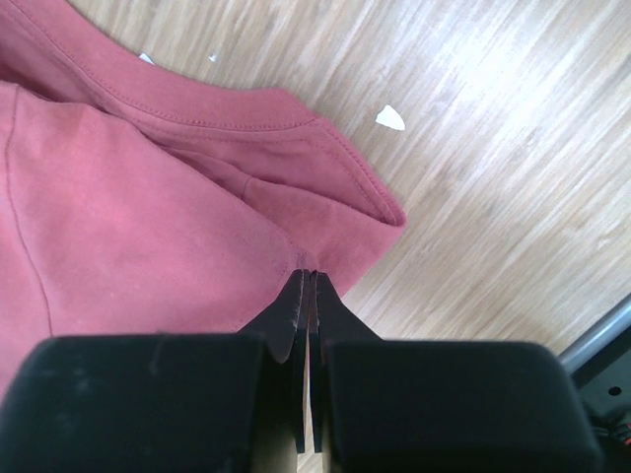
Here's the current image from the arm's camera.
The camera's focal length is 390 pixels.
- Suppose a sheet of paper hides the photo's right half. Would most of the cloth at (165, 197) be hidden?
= no
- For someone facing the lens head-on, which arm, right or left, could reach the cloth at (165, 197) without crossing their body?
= right
